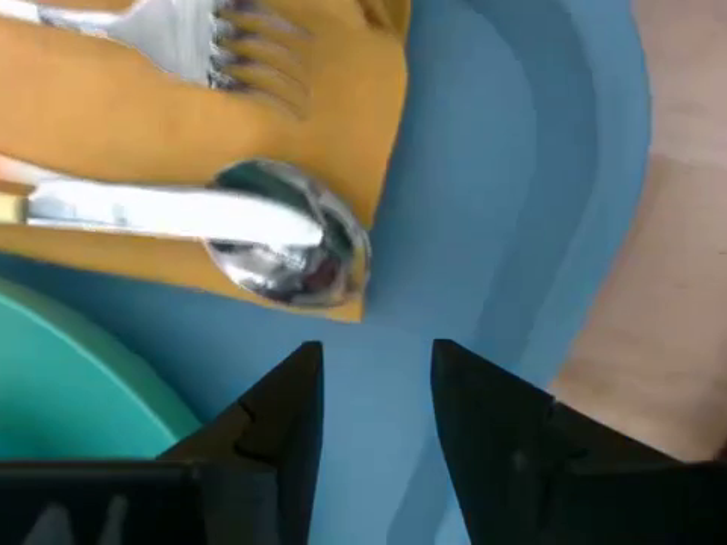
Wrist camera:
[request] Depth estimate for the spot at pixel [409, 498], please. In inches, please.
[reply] Roughly 7.0 in.
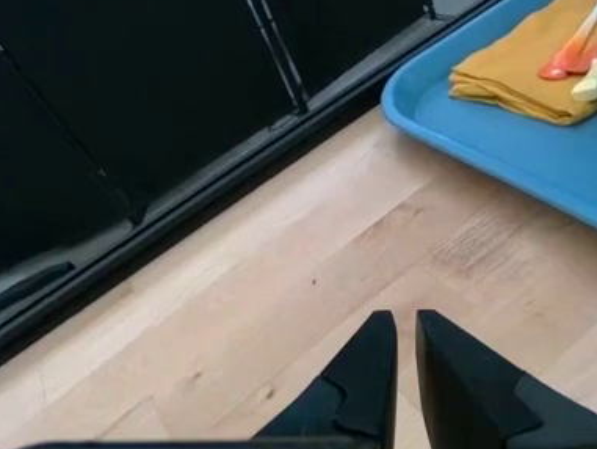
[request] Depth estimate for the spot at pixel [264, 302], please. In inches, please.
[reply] Roughly 12.1 in.
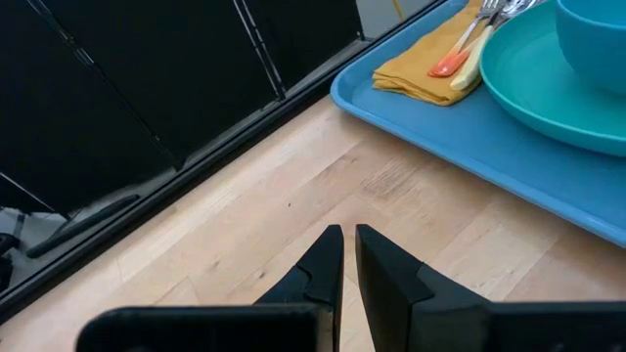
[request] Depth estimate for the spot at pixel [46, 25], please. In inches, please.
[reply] Roughly 59.0 in.
